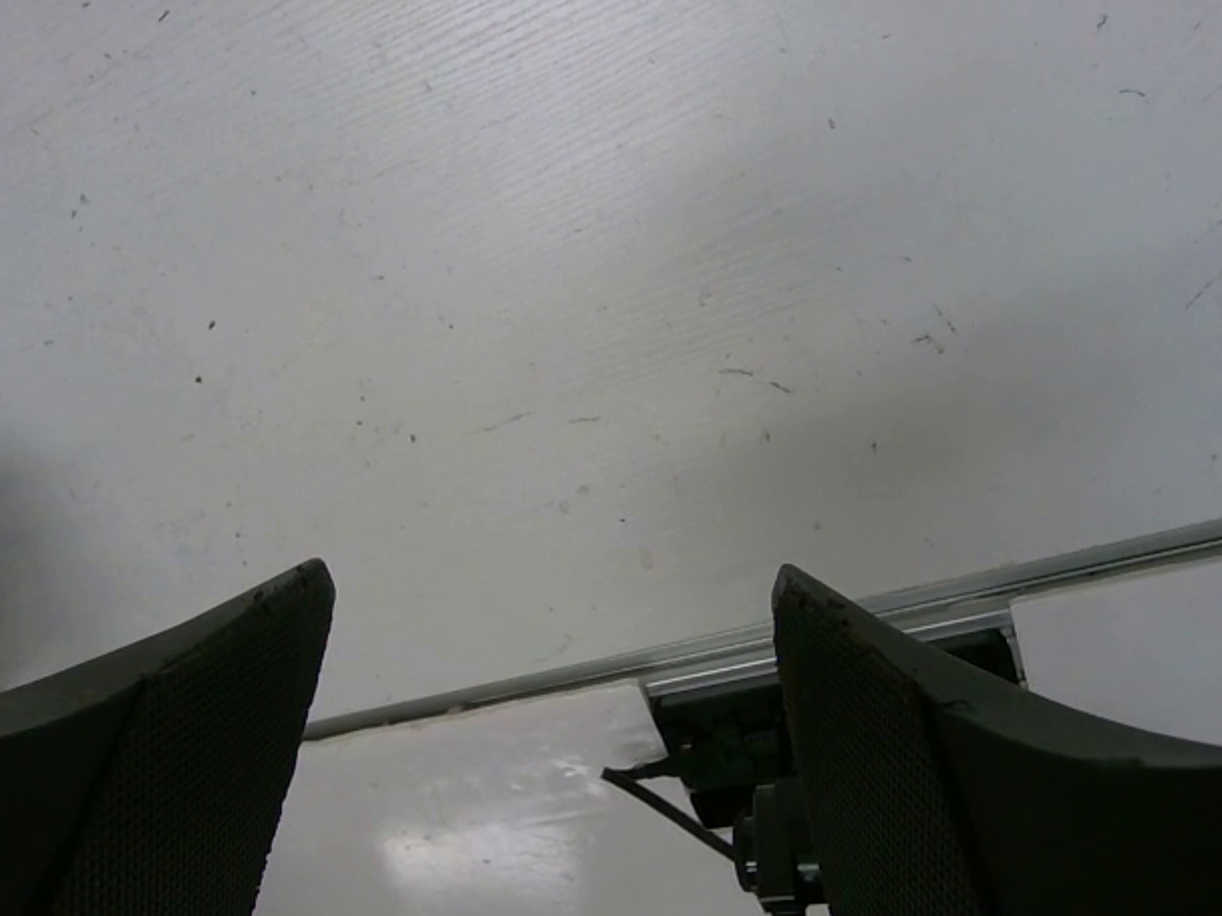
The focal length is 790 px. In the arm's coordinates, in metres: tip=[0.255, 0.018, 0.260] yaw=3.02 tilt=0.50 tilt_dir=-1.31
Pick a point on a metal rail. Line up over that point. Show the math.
Metal rail: pixel (951, 600)
Spot straight below the gripper: (678, 314)
Offset right in the image ≈ 0.150 m
Offset up in the image ≈ -0.143 m
Image right, in the arm's axes = (cos(yaw), sin(yaw)) = (cos(3.02), sin(3.02)) = (-0.993, 0.121)
Image up, in the arm's axes = (-sin(yaw), cos(yaw)) = (-0.121, -0.993)
Move = offset right × image right + offset up × image up = 0.150 × (-0.993, 0.121) + (-0.143) × (-0.121, -0.993) = (-0.132, 0.160) m
Target = tip + move = (0.255, 0.018) + (-0.132, 0.160) = (0.123, 0.178) m
Length of the move = √((-0.132)² + 0.160²) = 0.207 m
Lined up to begin with (within 0.02 m)? 0.207 ≥ 0.02, so no
